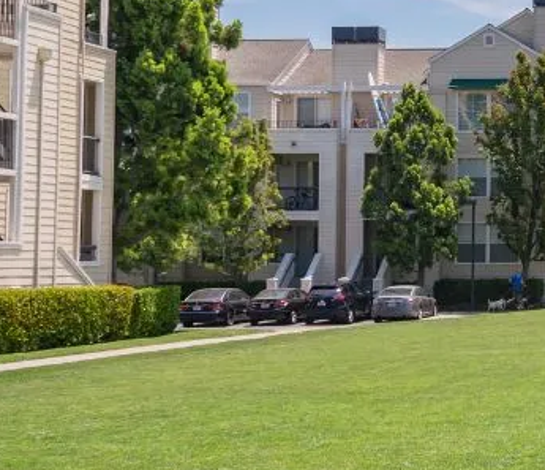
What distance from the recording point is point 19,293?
34816 mm

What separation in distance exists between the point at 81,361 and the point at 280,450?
15.9 m

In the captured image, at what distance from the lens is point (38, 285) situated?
38.0 meters

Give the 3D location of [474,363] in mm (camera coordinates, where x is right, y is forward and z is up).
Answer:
(3414, 27999, -2154)

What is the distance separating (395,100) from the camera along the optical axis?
71742 mm

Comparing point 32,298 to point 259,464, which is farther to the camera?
point 32,298

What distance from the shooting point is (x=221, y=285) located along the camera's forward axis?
210 feet

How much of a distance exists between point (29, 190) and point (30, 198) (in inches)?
7.8

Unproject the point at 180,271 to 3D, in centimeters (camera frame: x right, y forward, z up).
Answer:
(-373, 6699, -147)

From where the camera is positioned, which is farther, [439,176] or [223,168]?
[439,176]

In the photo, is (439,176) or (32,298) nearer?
(32,298)

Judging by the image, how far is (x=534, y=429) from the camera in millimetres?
17158

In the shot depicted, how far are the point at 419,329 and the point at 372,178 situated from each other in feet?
70.4

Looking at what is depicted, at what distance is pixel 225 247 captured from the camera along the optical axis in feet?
195

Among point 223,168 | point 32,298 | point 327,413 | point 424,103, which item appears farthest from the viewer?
point 424,103

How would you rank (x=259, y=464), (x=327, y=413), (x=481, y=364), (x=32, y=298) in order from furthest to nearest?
(x=32, y=298)
(x=481, y=364)
(x=327, y=413)
(x=259, y=464)

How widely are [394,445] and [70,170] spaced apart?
86.5ft

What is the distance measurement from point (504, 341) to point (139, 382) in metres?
12.3

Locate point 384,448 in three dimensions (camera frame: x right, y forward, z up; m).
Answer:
(1.07, 15.83, -2.03)

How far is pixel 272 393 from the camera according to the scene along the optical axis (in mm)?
22479

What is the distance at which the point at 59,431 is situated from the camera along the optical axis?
59.2ft

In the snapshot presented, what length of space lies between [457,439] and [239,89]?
188 ft

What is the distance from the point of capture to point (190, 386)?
24108 millimetres
